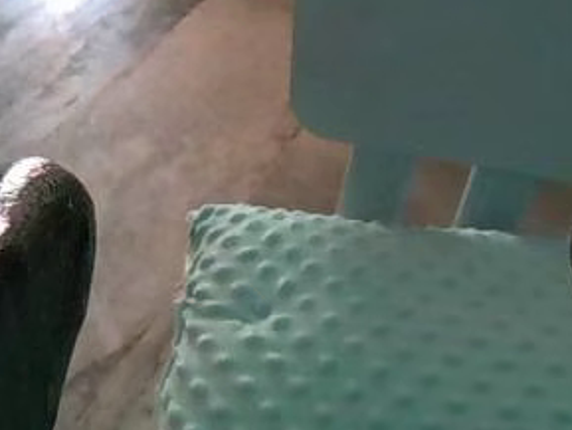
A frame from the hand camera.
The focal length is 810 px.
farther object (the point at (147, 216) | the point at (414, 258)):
the point at (147, 216)
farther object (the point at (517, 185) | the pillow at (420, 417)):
the point at (517, 185)
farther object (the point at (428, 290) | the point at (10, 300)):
the point at (428, 290)
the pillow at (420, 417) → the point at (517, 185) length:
0.230 metres
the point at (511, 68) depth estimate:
0.552 metres
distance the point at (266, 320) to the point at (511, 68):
0.243 metres
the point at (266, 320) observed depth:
0.499 metres
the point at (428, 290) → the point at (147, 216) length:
0.694 metres
